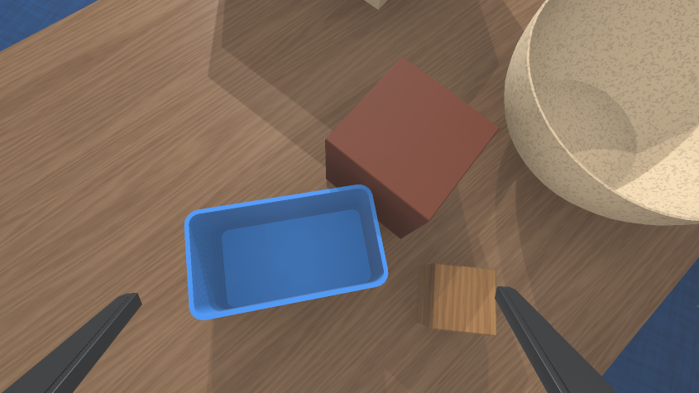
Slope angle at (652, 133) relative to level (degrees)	39
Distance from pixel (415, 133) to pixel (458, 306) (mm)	76
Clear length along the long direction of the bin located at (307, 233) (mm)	72
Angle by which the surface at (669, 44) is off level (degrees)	68
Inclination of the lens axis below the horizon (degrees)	75
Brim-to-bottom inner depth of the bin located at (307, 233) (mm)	40
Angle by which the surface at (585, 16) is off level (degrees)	68
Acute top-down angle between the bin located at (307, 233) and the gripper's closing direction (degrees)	9
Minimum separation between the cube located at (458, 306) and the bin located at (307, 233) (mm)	23
